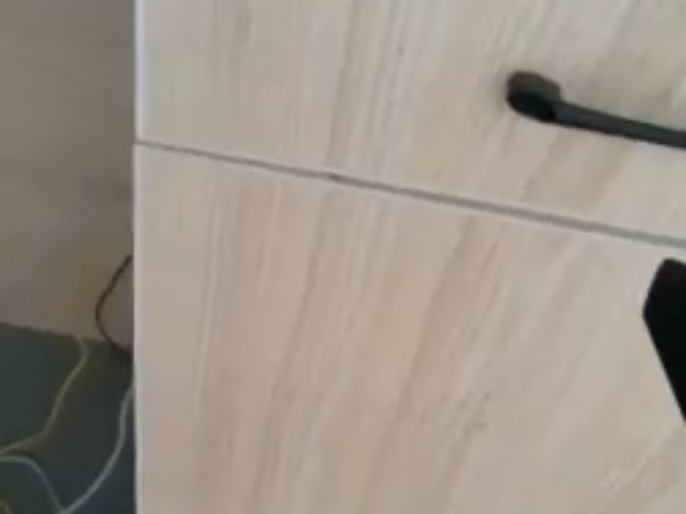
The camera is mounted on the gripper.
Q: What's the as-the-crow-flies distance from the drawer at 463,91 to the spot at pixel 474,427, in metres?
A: The drawer at 463,91 and the spot at pixel 474,427 are 0.293 metres apart.
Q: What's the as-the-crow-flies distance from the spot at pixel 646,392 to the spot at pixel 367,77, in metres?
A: The spot at pixel 646,392 and the spot at pixel 367,77 are 0.295 metres apart.
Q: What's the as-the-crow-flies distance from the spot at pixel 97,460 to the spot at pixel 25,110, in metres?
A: The spot at pixel 97,460 and the spot at pixel 25,110 are 0.459 metres apart.
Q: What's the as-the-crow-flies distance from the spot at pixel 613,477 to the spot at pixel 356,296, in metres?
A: The spot at pixel 613,477 and the spot at pixel 356,296 are 0.269 metres apart.
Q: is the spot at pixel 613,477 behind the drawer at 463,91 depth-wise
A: Yes.
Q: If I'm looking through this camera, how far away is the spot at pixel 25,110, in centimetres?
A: Seen from the camera, the spot at pixel 25,110 lies at a depth of 107.2 centimetres.
